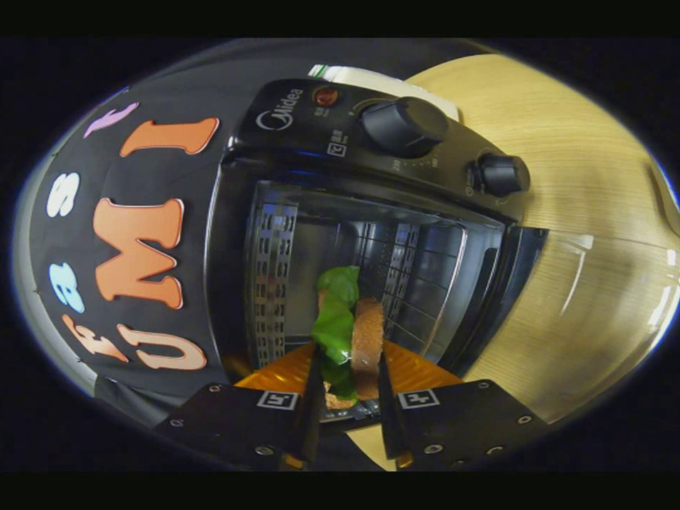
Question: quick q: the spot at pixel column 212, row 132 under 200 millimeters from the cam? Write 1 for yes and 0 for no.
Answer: 0

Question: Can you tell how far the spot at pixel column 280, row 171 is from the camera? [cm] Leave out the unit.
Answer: 9.8

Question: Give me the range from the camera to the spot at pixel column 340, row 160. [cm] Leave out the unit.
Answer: 9.7

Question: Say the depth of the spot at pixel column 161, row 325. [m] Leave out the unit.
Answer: 0.448

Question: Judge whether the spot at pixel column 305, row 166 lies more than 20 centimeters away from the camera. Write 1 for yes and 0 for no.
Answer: 0

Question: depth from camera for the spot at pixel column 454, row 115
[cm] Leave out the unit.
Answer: 18.3

